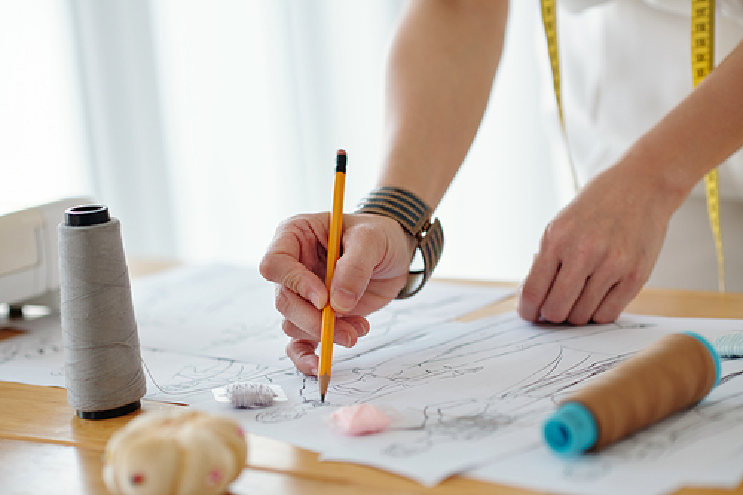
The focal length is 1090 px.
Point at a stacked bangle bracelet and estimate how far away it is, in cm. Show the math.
Location: (412, 226)
Edge pixels: (388, 188), (431, 274)
Size in pixels = √((431 − 388)² + (274 − 188)²) = 96 px
Actual size ≈ 7.7 cm
Distance from the camera = focal length × actual size ÷ size in pixels = 1090 × 7.7 ÷ 96 = 87.4 cm
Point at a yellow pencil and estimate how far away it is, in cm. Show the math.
Location: (330, 269)
Edge pixels: (321, 400), (342, 150)
Size in pixels = √((342 − 321)² + (400 − 150)²) = 251 px
Actual size ≈ 17.8 cm
Distance from the camera = focal length × actual size ÷ size in pixels = 1090 × 17.8 ÷ 251 = 77.3 cm
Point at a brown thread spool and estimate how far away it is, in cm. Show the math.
Location: (635, 394)
Edge pixels: (547, 443), (714, 351)
Size in pixels = √((714 − 547)² + (443 − 351)²) = 191 px
Actual size ≈ 10.9 cm
Distance from the camera = focal length × actual size ÷ size in pixels = 1090 × 10.9 ÷ 191 = 62.2 cm
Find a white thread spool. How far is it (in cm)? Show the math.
Location: (98, 317)
Edge pixels: (86, 205), (109, 416)
Size in pixels = √((109 − 86)² + (416 − 205)²) = 212 px
Actual size ≈ 13.5 cm
Distance from the camera = focal length × actual size ÷ size in pixels = 1090 × 13.5 ÷ 212 = 69.4 cm
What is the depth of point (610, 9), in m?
1.05
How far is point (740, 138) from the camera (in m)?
0.84
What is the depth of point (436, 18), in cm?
101.8
